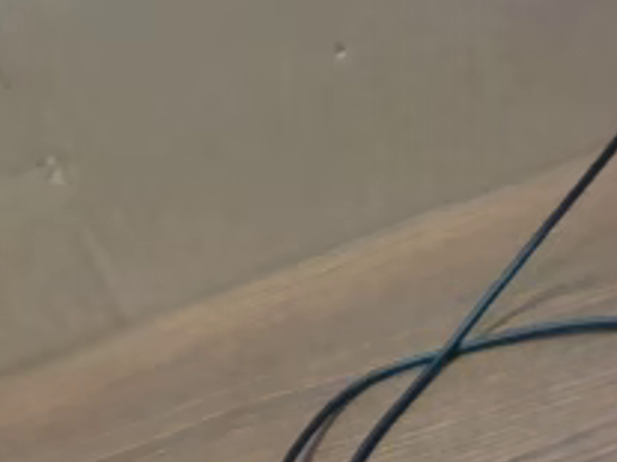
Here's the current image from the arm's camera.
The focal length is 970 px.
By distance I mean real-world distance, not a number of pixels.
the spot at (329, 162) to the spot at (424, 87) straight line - 7.0 cm
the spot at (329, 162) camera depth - 61.6 cm
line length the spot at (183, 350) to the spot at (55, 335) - 12.1 cm
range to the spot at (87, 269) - 63.3 cm
